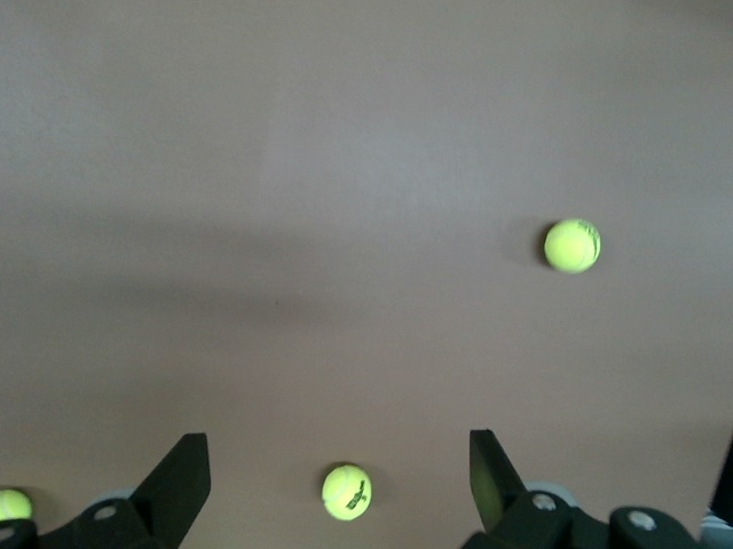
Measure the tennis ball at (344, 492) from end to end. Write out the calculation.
True size ~ 6.7 cm
Endpoints: (322, 492), (371, 492)
Apparent size = 371 - 322 = 49 px
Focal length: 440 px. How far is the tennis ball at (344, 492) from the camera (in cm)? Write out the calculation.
Depth = focal length * true size / apparent size = 440 * 6.7 / 49 = 60.2 cm
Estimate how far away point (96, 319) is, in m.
0.582
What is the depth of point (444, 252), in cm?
60.0
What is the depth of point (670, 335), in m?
0.647
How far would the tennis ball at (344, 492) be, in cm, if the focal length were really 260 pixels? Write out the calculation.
Depth = focal length * true size / apparent size = 260 * 6.7 / 49 = 35.6 cm
